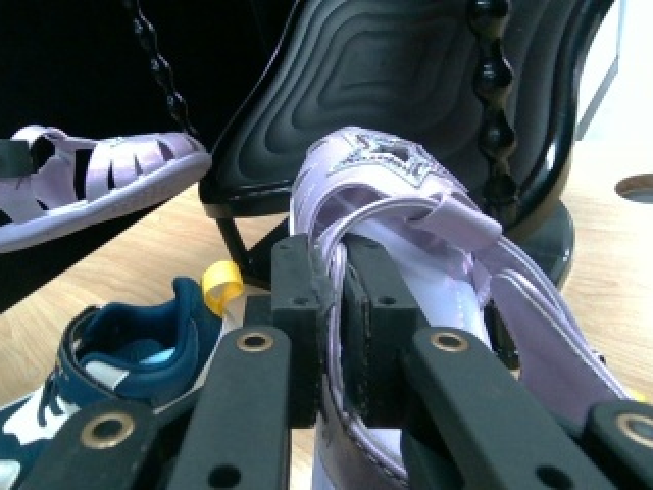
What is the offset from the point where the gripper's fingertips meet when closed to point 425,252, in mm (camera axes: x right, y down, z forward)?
(30, -4, 22)

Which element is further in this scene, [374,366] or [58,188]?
[58,188]

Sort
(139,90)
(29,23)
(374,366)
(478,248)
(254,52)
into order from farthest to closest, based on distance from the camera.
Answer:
(254,52) → (139,90) → (29,23) → (478,248) → (374,366)

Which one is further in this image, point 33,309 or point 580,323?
point 33,309

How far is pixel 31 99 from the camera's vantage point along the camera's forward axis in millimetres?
976

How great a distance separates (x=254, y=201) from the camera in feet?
1.074

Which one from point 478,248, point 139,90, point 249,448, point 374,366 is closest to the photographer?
point 249,448

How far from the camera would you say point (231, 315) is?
272mm

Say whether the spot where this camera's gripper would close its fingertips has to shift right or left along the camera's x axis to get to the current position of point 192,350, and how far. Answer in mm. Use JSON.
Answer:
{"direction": "left", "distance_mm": 75}

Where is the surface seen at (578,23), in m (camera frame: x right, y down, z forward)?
(0.145, -0.129, 0.270)

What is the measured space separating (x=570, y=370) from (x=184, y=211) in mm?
555

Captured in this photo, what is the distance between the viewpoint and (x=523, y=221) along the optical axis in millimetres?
229

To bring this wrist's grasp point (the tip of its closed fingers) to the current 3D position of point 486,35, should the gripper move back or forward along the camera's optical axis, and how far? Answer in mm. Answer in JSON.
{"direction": "forward", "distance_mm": 69}

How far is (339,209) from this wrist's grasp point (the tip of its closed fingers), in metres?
0.029

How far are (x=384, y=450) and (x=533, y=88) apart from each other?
0.820ft

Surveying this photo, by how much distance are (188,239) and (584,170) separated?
0.425 meters

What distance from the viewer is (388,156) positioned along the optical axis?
0.478 feet

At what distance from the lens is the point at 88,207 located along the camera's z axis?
0.284m

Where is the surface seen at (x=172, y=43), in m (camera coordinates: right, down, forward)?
(-0.451, -0.589, 1.256)

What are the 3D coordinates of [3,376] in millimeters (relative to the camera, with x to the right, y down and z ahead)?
(-311, 127, 398)

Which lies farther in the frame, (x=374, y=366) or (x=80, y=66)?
(x=80, y=66)

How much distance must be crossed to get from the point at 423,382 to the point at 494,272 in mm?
70

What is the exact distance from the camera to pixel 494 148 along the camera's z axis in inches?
8.19

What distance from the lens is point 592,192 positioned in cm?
40.9

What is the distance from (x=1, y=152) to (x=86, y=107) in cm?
94.7

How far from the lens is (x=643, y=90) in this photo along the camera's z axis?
188.0 cm

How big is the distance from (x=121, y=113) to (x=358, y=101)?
1.013 metres
